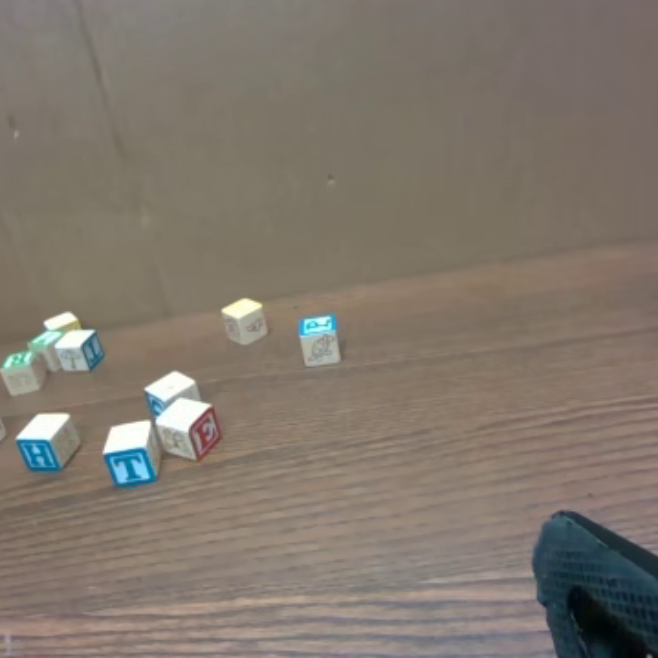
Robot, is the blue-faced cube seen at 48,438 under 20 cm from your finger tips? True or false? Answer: False.
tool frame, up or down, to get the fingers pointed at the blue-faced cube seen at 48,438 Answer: Down.
